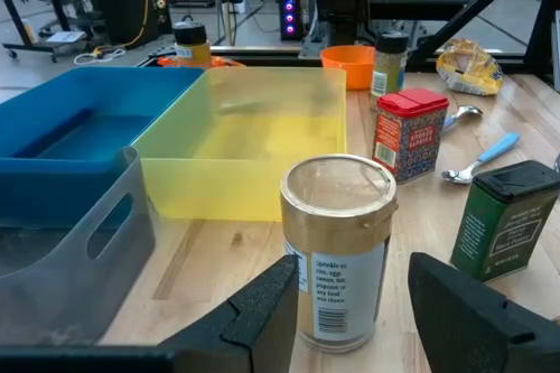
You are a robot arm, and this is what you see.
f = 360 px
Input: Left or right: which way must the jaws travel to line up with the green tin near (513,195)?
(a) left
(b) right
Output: (b) right
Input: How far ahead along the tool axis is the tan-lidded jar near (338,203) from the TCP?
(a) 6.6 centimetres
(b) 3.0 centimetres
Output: (a) 6.6 centimetres
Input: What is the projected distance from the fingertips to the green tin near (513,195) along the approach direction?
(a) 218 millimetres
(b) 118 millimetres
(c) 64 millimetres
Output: (b) 118 millimetres
